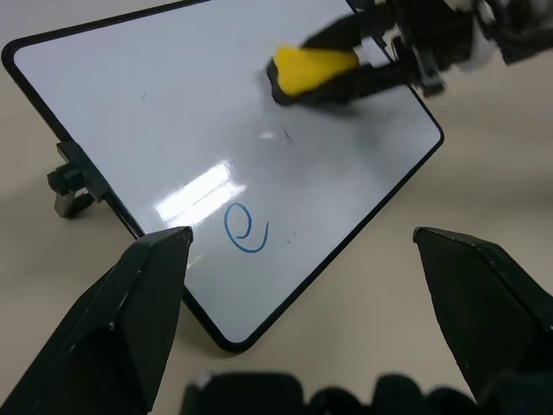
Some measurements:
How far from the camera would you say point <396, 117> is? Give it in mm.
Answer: Roughly 294 mm from the viewpoint.
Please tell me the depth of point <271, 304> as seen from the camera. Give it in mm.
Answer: Looks like 188 mm.
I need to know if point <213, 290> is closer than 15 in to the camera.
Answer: Yes
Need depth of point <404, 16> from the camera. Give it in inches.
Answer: It's 8.1 in away.
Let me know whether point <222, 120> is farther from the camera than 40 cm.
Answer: No
